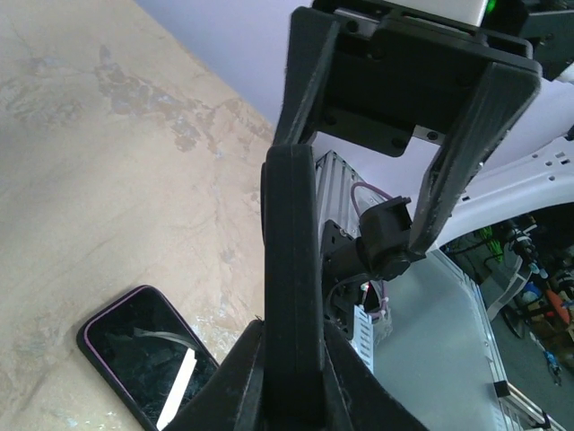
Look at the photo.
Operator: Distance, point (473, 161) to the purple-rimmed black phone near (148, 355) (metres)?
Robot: ~0.269 m
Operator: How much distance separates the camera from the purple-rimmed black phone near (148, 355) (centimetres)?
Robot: ~27.9 cm
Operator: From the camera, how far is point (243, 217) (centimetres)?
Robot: ~46.4 cm
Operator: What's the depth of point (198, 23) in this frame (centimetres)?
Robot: ~61.9 cm
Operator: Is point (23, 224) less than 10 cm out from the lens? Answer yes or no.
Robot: no
